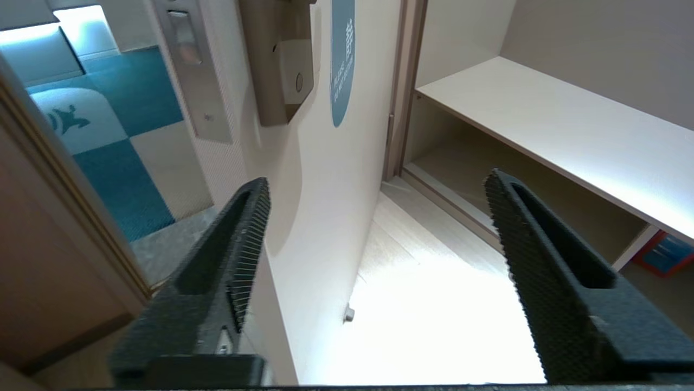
Does the camera see the point at (133, 54) from a shorter distance than the lock plate at (280, 60)? Return a boolean. Answer: False
Does the point at (517, 45) or the pale floor at (434, 303) sit farther from the camera? Answer: point at (517, 45)
distance from camera to the point at (486, 49) (cm)? Number only. Answer: 127.2
Which would the camera see as farther away: the point at (667, 33) or the point at (570, 79)? Answer: point at (570, 79)
Estimate the distance that separates the point at (570, 79) and the point at (517, 45). In cm, please. Number only. Answer: 22.1
I want to know how far the point at (640, 275) is from the camera. In cm, please. Number only. Answer: 107.7
Looking at this photo, what's the depth of the point at (415, 36) (cm)? Number only. Answer: 105.0
So how far is the lock plate at (280, 60) from the pale floor at (434, 303) (cm)? Number only. Answer: 99.7
